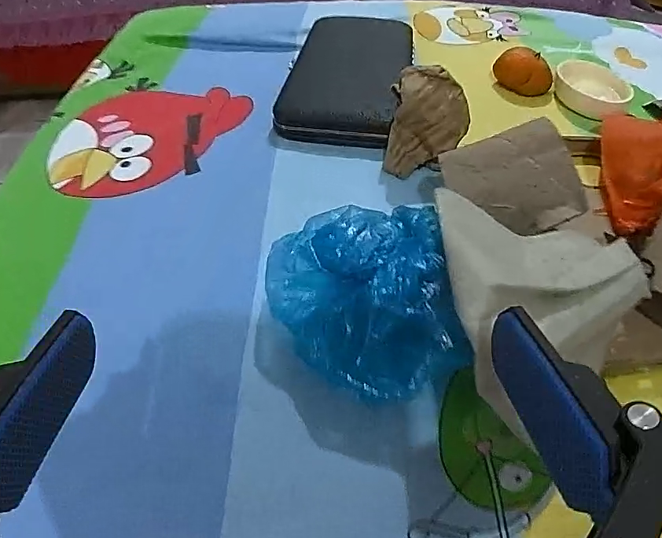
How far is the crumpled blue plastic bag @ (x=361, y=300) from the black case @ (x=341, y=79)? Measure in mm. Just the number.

187

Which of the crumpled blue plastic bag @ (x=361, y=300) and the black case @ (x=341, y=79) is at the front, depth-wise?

crumpled blue plastic bag

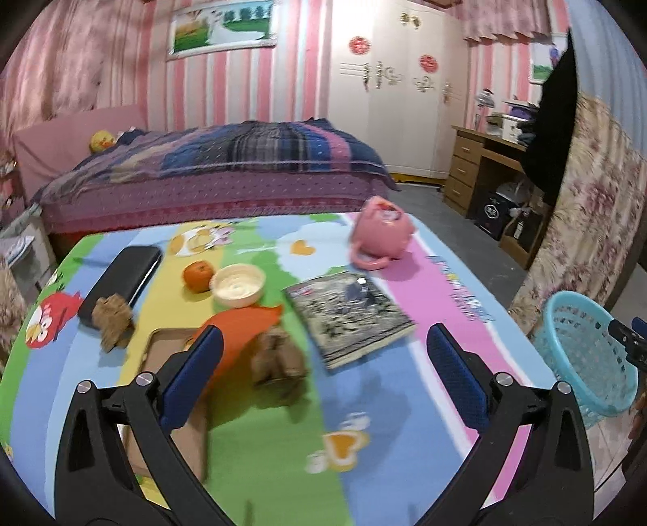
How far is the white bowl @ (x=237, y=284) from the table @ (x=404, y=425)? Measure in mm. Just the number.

222

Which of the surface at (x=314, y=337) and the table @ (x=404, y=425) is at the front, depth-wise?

table @ (x=404, y=425)

